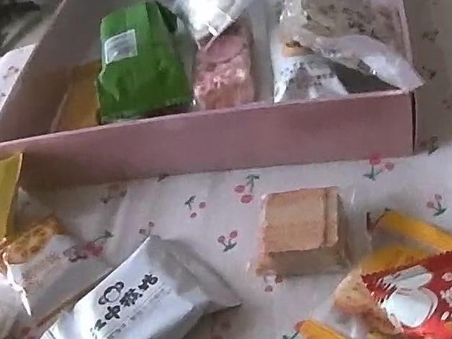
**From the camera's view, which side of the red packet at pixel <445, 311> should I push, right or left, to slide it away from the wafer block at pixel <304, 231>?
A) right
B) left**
B

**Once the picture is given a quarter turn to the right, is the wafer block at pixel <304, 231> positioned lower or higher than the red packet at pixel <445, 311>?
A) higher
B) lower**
A

